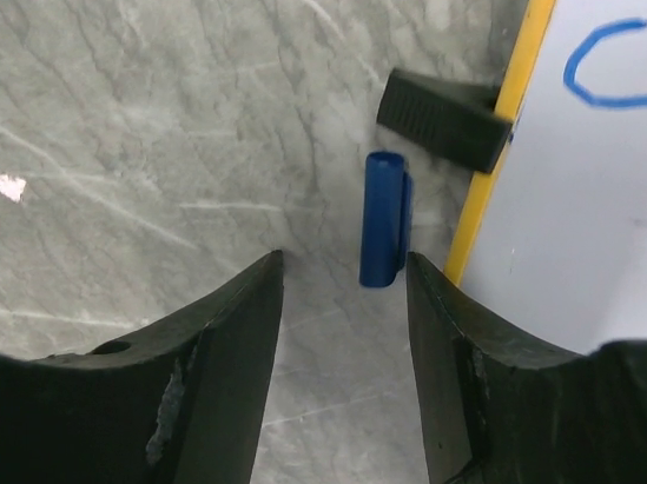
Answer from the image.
Input: I need to know whether the blue writing seen at (631, 25) is less than 200 millimeters from the hand's fingertips. Reply YES or NO.
Output: YES.
Input: Is the whiteboard seen at (600, 246) on the left or right of the gripper as seen in the photo?
Output: Right.
